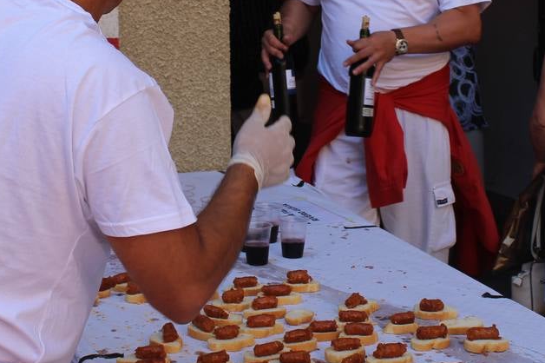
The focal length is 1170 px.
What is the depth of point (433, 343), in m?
2.52
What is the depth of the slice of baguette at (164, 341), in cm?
251.0
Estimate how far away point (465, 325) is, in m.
2.58
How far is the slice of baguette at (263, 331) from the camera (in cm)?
262.3
